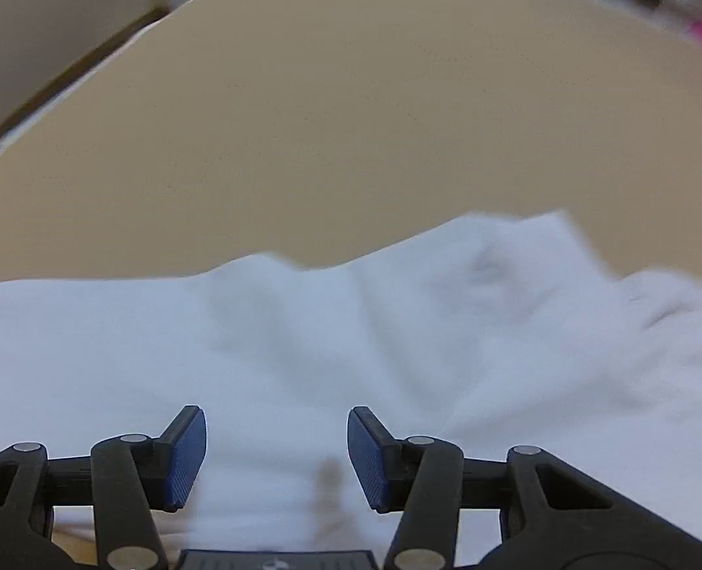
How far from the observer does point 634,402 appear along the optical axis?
18.4 cm

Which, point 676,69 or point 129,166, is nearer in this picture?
point 129,166

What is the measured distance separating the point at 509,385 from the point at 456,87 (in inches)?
11.01

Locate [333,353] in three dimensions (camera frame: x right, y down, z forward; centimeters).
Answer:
(-0.7, 2.7, 19.6)

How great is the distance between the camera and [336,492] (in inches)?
6.14

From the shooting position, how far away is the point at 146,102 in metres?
0.336

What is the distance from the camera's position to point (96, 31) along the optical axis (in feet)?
5.010

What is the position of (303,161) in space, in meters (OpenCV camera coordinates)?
(-0.028, -0.075, 0.291)

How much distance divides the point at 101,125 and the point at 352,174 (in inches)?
7.50

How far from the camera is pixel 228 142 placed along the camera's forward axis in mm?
301

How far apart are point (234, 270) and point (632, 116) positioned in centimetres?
40.3

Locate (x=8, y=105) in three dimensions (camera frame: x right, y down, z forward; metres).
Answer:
(-1.139, -0.632, 1.294)

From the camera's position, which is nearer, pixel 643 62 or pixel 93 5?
pixel 643 62

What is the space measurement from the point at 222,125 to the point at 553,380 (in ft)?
0.847

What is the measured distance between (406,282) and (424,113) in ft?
0.576

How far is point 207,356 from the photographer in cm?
19.4

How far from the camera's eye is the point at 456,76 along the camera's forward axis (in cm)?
39.6

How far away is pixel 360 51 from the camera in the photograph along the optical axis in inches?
16.26

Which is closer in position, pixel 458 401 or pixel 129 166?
pixel 458 401

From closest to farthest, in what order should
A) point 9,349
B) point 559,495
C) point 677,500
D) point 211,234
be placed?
point 559,495 → point 677,500 → point 9,349 → point 211,234

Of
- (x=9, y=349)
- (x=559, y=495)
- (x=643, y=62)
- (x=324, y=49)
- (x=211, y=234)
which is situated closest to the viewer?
(x=559, y=495)

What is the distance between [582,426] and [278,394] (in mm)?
122

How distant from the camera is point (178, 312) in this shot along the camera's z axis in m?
0.208
